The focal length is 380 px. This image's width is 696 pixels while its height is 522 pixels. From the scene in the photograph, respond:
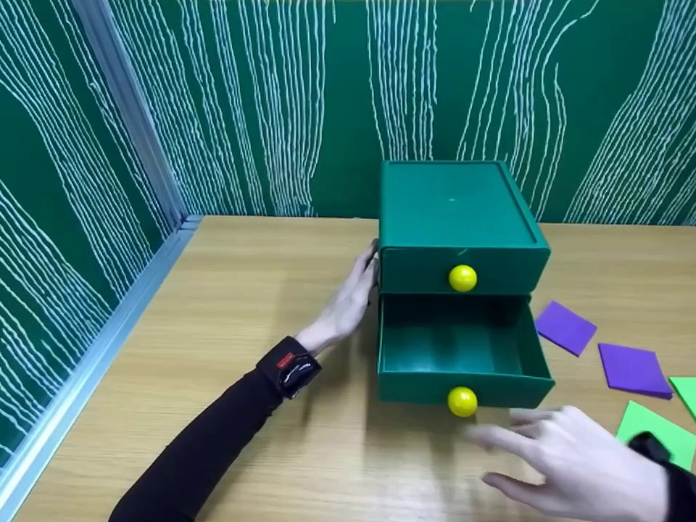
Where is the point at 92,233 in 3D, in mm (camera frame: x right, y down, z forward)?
(-447, -48, 684)

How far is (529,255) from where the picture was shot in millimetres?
420

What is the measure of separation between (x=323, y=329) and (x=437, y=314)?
0.551 ft

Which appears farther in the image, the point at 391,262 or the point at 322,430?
the point at 322,430

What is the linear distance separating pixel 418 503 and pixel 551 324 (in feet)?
1.11

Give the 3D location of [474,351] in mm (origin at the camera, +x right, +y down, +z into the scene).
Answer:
(161, 115, 481)

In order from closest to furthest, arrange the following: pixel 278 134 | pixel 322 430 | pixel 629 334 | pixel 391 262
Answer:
1. pixel 391 262
2. pixel 322 430
3. pixel 629 334
4. pixel 278 134

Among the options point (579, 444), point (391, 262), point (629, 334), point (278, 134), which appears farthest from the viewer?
point (278, 134)

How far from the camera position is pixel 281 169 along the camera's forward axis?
0.81m

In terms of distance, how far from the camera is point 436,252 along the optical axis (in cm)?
42.6

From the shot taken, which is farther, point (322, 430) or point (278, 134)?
point (278, 134)

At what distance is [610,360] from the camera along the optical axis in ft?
1.80

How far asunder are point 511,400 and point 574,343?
23.1cm

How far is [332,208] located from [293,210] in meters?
0.09

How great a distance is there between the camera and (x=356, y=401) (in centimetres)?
52.0

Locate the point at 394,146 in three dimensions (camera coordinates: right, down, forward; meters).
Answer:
(0.092, -0.223, 0.745)

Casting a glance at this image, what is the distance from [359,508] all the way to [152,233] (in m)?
0.72

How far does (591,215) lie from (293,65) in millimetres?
685

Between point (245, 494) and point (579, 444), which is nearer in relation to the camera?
point (579, 444)

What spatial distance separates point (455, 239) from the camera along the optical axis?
426 mm

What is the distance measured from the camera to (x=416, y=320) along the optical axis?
0.52 m

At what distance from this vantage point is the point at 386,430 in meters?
0.49

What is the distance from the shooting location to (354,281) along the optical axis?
0.48 meters
